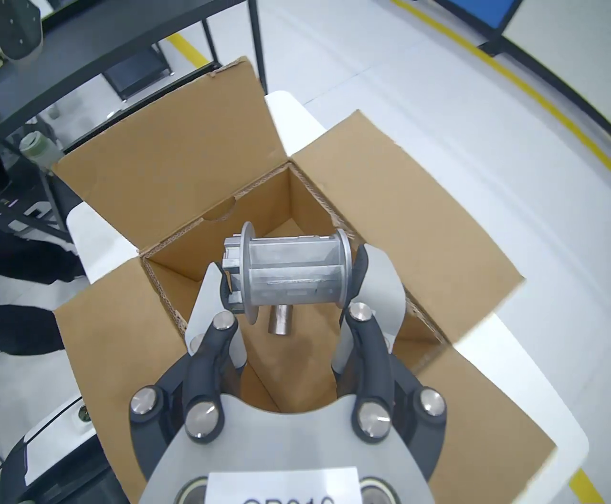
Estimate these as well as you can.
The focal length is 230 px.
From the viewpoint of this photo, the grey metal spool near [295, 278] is 107mm away.
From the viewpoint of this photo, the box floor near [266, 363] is 378mm away.
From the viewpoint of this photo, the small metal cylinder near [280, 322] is 362mm away.
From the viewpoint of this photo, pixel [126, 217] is 255mm away.
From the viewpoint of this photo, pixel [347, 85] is 1402mm away.
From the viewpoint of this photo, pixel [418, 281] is 258mm away.
